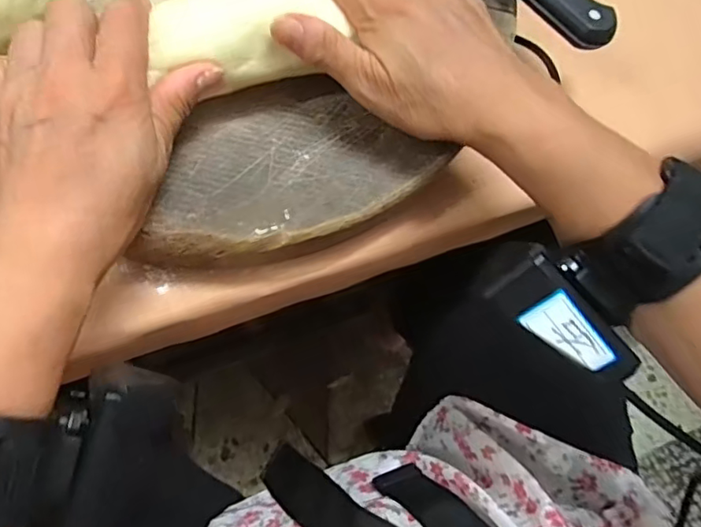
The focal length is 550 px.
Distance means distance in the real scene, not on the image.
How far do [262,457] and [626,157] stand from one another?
829 millimetres

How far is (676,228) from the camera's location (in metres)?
0.23

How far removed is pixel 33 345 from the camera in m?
0.19

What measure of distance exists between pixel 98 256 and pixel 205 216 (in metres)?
0.06

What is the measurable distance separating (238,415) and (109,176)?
2.662ft

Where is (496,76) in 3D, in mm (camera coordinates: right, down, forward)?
(65, -86, 245)

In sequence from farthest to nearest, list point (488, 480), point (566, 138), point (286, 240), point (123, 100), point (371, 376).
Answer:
point (371, 376)
point (488, 480)
point (286, 240)
point (566, 138)
point (123, 100)

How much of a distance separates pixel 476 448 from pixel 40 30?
1.171 feet

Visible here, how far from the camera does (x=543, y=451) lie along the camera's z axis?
41.2 centimetres

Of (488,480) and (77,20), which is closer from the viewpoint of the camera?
(77,20)

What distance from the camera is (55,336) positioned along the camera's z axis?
0.20 metres

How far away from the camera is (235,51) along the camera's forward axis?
0.24m

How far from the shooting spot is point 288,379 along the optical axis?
0.98 meters

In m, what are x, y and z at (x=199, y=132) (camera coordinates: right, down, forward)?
(-0.078, -0.068, 0.269)

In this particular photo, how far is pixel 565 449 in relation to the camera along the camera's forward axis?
1.350ft

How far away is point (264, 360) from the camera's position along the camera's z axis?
97.8 centimetres

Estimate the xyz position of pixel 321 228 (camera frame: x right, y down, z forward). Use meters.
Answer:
(-0.015, -0.019, 0.270)

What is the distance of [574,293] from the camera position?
0.854 feet

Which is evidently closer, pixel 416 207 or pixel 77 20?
pixel 77 20

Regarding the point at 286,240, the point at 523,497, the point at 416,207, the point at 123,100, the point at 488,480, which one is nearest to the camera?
the point at 123,100

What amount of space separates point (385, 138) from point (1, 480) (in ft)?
0.72

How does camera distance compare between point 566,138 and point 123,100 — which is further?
point 566,138

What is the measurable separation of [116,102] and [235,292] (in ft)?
0.41
